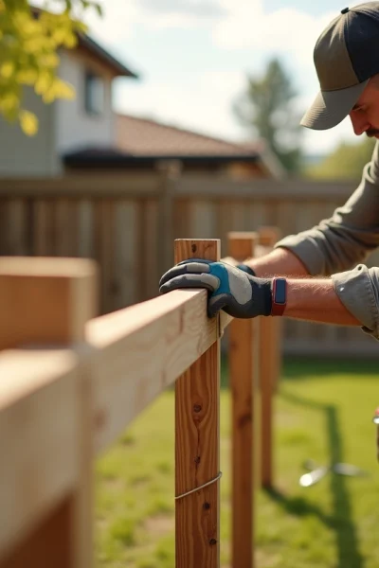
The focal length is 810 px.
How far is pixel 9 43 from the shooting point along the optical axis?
177 inches

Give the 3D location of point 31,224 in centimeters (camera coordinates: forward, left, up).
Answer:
(865, 169, 64)

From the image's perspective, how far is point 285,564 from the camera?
3.51 m

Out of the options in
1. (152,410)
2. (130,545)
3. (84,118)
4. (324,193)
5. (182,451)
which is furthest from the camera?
(84,118)

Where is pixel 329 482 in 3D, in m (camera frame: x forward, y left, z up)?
(4.60, -0.80, -1.13)

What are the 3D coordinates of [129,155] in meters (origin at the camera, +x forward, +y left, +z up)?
(16.81, 1.25, 2.68)

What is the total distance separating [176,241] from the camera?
2.08m

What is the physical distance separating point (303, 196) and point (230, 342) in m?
5.25

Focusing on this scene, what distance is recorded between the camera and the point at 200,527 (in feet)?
6.57

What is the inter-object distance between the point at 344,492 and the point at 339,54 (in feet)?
8.95

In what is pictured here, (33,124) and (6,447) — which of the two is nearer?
(6,447)

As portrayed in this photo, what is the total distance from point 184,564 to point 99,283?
6905 millimetres

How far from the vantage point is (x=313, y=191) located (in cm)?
848

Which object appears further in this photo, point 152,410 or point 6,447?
point 152,410

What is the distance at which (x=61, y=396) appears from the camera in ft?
2.69

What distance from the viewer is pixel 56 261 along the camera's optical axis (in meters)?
0.87

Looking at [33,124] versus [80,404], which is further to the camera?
[33,124]

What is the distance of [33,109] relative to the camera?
15.1 metres

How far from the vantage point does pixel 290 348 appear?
868 cm

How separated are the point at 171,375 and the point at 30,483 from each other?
669 millimetres

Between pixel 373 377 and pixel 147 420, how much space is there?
259 centimetres

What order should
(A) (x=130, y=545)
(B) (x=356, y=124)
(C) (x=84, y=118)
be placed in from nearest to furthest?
(B) (x=356, y=124)
(A) (x=130, y=545)
(C) (x=84, y=118)

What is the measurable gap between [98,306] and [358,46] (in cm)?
649
